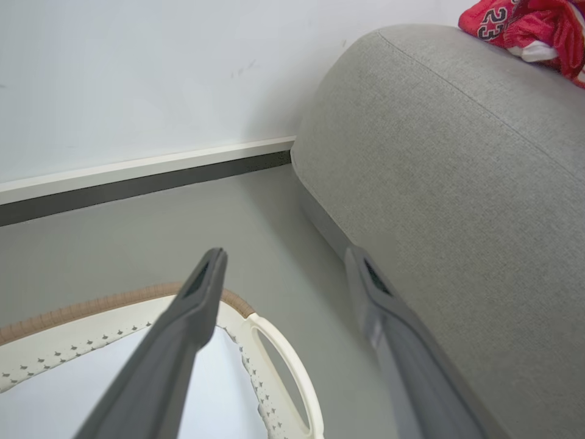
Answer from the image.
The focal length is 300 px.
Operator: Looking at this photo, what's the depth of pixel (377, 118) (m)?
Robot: About 0.359 m.
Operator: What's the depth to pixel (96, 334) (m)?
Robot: About 0.252 m.
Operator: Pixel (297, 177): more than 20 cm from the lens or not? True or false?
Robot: True.
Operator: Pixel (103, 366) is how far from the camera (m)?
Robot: About 0.262 m.
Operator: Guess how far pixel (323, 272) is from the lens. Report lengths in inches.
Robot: About 20.5 in.
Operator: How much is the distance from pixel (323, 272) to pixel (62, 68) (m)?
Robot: About 0.454 m.
